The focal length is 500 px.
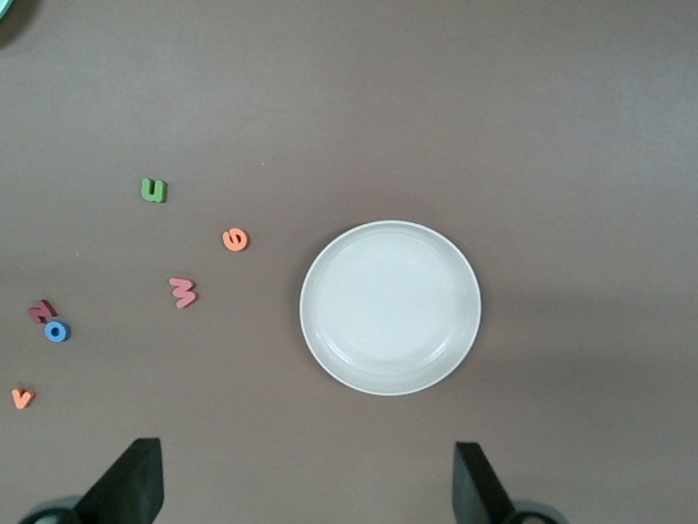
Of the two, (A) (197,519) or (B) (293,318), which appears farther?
(A) (197,519)

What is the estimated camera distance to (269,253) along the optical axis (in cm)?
56.0

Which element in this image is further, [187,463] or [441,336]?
[187,463]

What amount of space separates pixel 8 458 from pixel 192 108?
499 millimetres

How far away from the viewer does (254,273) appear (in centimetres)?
56.5

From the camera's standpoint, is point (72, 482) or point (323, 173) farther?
point (72, 482)

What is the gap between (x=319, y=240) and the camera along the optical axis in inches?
21.90

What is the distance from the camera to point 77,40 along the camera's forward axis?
0.53 metres

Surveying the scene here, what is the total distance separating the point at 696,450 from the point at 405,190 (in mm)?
469

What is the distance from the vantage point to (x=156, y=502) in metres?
0.14

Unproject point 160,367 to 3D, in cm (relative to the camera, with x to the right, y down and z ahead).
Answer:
(-22.6, 12.6, 58.8)

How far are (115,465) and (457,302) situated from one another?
0.46 metres

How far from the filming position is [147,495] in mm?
138

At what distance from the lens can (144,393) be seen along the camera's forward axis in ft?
1.95

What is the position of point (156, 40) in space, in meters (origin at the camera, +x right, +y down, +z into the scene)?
(-0.203, -0.234, 0.523)

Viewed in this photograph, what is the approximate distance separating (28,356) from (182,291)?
21.5 cm

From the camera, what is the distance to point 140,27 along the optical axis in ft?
1.71

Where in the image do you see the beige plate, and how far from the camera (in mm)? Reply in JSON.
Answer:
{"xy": [391, 306], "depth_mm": 563}
